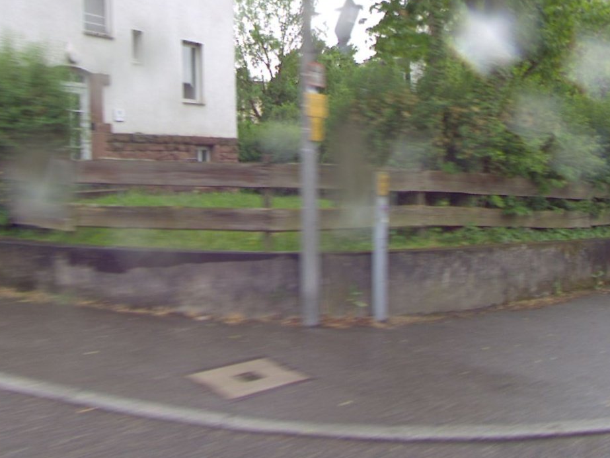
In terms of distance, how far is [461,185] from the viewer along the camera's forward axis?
8092 millimetres

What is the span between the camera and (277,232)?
24.9ft

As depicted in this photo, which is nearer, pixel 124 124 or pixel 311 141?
pixel 311 141

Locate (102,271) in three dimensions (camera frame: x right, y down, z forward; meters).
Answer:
(-1.88, 0.38, 5.93)

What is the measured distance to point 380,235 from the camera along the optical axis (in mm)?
7912

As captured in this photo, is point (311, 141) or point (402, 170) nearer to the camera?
point (311, 141)

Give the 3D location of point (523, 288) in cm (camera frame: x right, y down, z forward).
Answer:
(253, 65, 824)

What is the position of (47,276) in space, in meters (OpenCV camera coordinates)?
(-2.42, 0.43, 5.94)

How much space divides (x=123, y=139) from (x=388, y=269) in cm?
1051

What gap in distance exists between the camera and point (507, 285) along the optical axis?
315 inches

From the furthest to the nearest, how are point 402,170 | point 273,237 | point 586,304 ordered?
point 586,304 → point 402,170 → point 273,237

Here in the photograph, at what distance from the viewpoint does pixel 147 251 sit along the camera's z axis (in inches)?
232

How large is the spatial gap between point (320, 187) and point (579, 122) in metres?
5.36

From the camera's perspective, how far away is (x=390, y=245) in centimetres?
688

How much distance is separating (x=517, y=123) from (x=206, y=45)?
11.2m

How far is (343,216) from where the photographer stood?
23.2 ft

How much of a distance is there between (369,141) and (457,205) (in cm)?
129

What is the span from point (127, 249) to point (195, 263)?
2.12 feet

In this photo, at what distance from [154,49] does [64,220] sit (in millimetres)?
10779

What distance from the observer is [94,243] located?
233 inches

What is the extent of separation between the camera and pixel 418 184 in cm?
762

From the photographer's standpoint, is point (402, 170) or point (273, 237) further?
point (402, 170)

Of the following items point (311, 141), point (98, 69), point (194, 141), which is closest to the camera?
point (311, 141)
